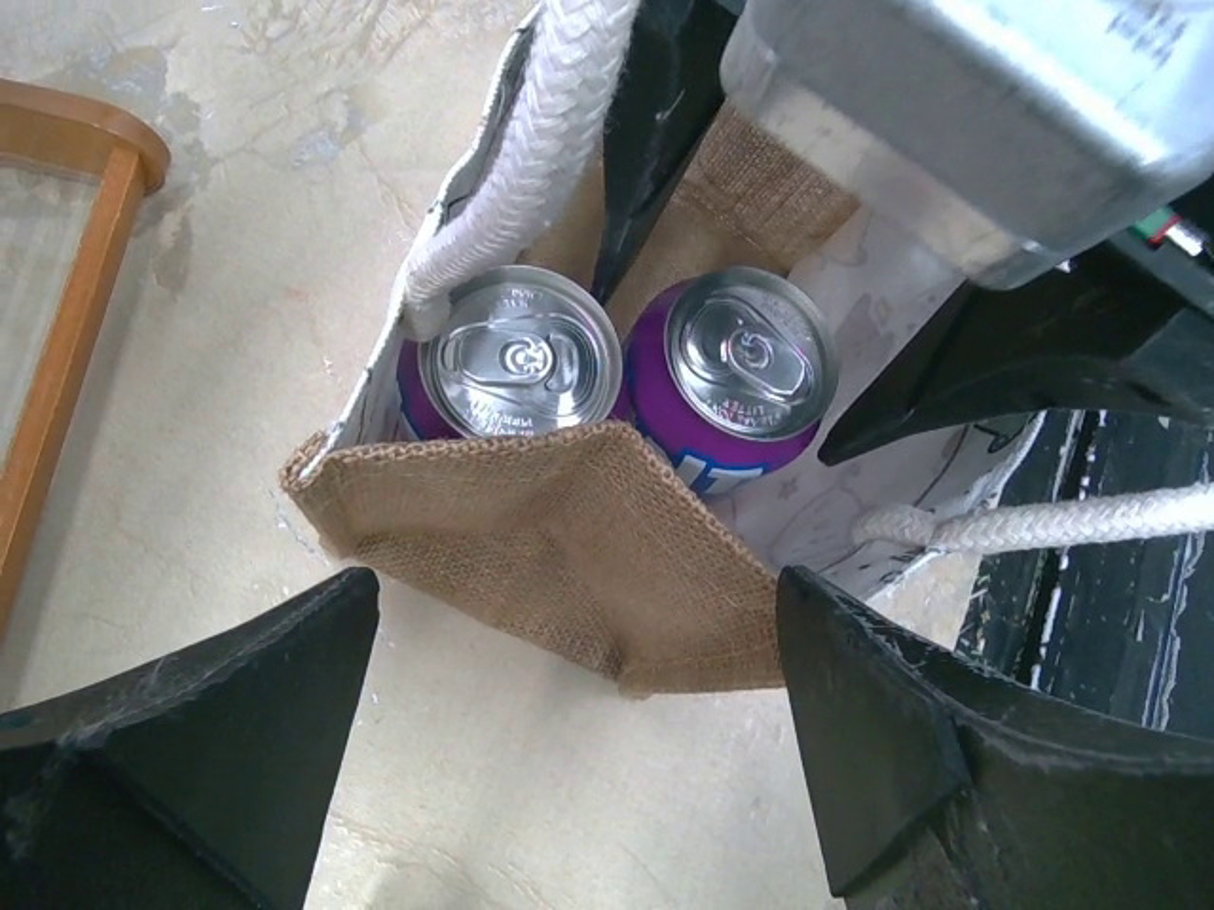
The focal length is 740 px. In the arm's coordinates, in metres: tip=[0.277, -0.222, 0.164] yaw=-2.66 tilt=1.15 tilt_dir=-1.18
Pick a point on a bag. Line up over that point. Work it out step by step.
Bag: at (566, 539)
Where the gripper would land: (517, 638)
Offset right in the image ≈ 0.009 m
Offset up in the image ≈ 0.027 m
Image right, in the arm's axes = (cos(yaw), sin(yaw)) = (cos(-2.66), sin(-2.66)) = (-0.886, -0.463)
Image up, in the arm's axes = (-sin(yaw), cos(yaw)) = (0.463, -0.886)
Move = offset right · image right + offset up · image up = 0.009 · (-0.886, -0.463) + 0.027 · (0.463, -0.886) = (0.005, -0.028) m
New position = tip + move = (0.277, -0.222) + (0.005, -0.028) = (0.282, -0.250) m
Length of the move = √(0.005² + (-0.028)²) = 0.028 m
Lined up before the move (within 0.02 m)? 0.028 ≥ 0.02, so no
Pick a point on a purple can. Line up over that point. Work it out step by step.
Purple can: at (731, 364)
Where the gripper would land: (517, 638)
Offset right in the image ≈ 0.050 m
Offset up in the image ≈ 0.069 m
Image right, in the arm's axes = (cos(yaw), sin(yaw)) = (cos(-2.66), sin(-2.66)) = (-0.886, -0.463)
Image up, in the arm's axes = (-sin(yaw), cos(yaw)) = (0.463, -0.886)
Move = offset right · image right + offset up · image up = 0.050 · (-0.886, -0.463) + 0.069 · (0.463, -0.886) = (-0.012, -0.084) m
New position = tip + move = (0.277, -0.222) + (-0.012, -0.084) = (0.265, -0.306) m
Length of the move = √((-0.012)² + (-0.084)²) = 0.085 m
Lined up before the move (within 0.02 m)? 0.085 ≥ 0.02, so no
